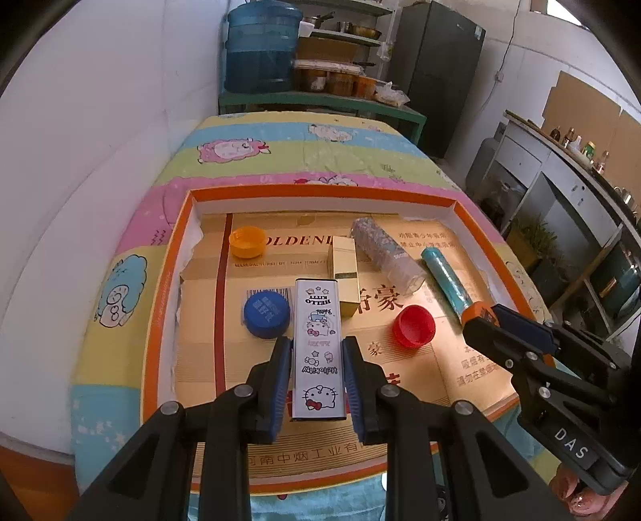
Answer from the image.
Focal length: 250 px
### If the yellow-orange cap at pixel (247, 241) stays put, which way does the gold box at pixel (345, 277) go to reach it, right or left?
left

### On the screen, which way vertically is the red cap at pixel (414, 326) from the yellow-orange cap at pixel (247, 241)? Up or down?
down

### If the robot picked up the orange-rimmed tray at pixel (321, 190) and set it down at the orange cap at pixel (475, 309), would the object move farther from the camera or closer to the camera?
closer

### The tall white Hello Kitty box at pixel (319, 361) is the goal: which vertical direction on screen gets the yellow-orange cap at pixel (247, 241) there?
down

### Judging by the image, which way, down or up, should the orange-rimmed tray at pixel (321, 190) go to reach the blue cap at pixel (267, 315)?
down

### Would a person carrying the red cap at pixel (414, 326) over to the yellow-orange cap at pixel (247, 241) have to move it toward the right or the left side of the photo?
left

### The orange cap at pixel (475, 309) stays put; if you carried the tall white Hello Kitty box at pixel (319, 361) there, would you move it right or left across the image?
right

